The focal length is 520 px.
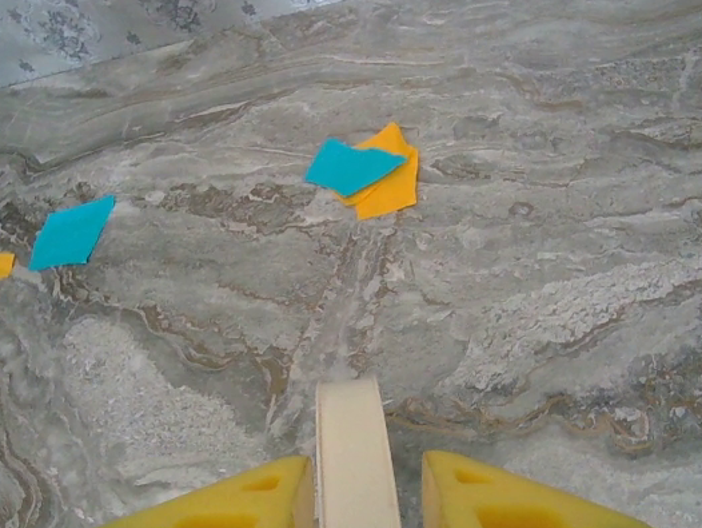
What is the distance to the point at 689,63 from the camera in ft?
1.142

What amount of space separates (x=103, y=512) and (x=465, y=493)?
277 millimetres

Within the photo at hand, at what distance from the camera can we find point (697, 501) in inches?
8.66

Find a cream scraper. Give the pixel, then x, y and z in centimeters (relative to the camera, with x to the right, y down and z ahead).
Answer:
(355,448), at (0.1, 5.6, 15.6)

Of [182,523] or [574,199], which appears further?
[574,199]

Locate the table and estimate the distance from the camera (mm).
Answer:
(573,296), 283 mm

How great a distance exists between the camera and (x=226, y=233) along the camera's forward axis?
0.365 meters

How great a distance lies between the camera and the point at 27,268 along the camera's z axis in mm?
393

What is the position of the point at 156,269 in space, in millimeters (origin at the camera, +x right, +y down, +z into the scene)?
(-134, 4, 363)

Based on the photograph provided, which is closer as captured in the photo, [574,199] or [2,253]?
[574,199]

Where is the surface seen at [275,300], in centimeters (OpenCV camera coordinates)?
(-4.7, 2.3, 32.6)

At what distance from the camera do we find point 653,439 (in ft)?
0.777

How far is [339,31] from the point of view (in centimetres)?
45.5

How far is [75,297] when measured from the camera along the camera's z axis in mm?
367

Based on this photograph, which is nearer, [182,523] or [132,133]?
[182,523]

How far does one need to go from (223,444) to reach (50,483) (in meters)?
0.108

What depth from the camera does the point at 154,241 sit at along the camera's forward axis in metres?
0.377

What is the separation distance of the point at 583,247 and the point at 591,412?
0.095 m

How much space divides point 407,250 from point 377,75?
0.168 meters
